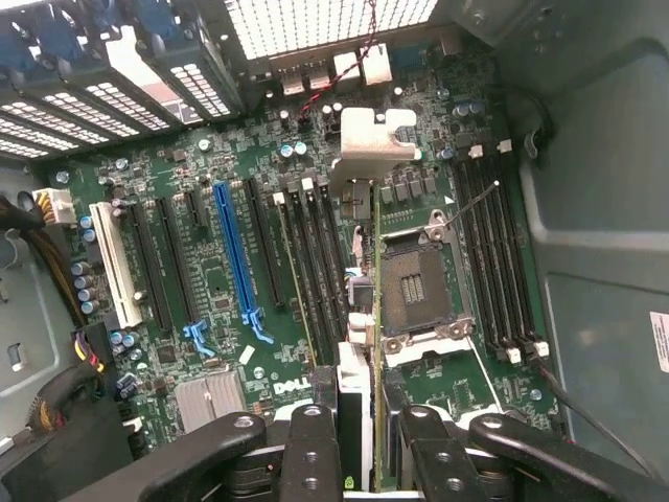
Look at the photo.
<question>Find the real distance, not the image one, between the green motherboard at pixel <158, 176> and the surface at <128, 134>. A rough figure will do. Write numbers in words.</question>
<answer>three centimetres</answer>
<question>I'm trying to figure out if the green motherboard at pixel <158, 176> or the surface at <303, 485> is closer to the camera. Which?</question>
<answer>the surface at <303, 485></answer>
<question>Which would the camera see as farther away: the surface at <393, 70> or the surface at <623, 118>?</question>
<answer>the surface at <393, 70></answer>
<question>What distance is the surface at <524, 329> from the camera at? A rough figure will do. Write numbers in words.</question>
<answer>thirty centimetres</answer>
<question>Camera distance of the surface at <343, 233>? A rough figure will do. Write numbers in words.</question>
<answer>twenty-nine centimetres</answer>
